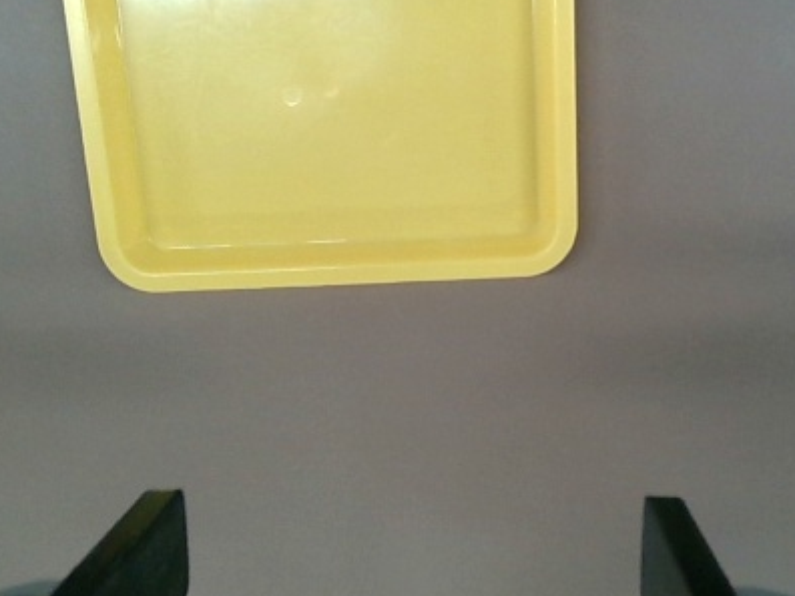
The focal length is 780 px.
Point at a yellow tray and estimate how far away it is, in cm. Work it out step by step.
Position in the image: (328, 69)
Endpoints: (76, 95), (572, 73)
Size in the image = √((572 - 76)² + (95 - 73)²) = 496 px
Real size ≈ 33.3 cm
Distance from the camera = focal length · real size / size in the image = 780 · 33.3 / 496 = 52.4 cm
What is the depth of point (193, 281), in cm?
54.7
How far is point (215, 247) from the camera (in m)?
0.57
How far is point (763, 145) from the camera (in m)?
0.56
